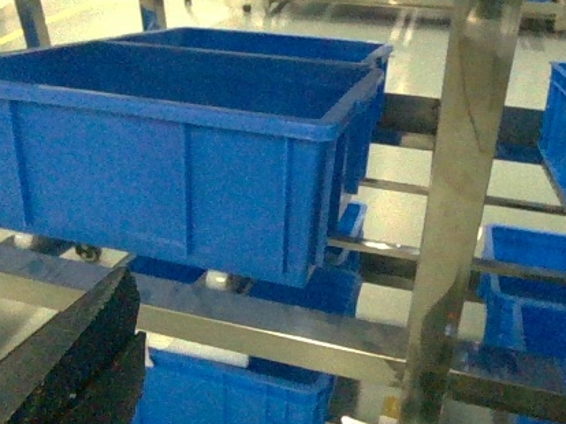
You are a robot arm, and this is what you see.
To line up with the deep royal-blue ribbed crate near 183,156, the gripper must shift left.
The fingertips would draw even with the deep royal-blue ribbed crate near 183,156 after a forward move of thirty-seven centimetres.
